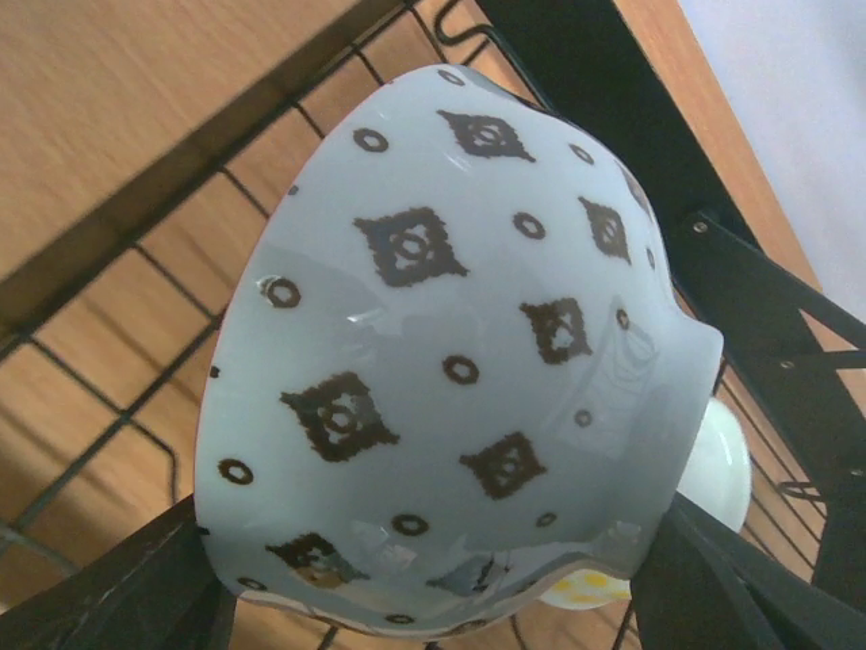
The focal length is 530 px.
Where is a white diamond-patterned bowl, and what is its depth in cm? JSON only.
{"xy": [458, 389], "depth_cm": 6.4}
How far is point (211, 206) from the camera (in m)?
0.19
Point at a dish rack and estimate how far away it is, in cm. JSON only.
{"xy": [801, 419], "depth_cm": 30.0}
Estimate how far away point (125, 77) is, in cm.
17.5
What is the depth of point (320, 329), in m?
0.06
